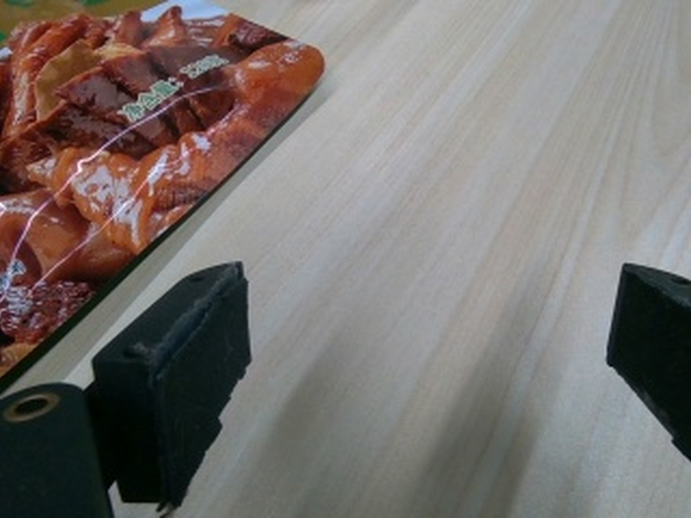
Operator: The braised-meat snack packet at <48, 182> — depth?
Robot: 0.144 m.
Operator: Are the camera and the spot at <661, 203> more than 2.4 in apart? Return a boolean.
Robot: True
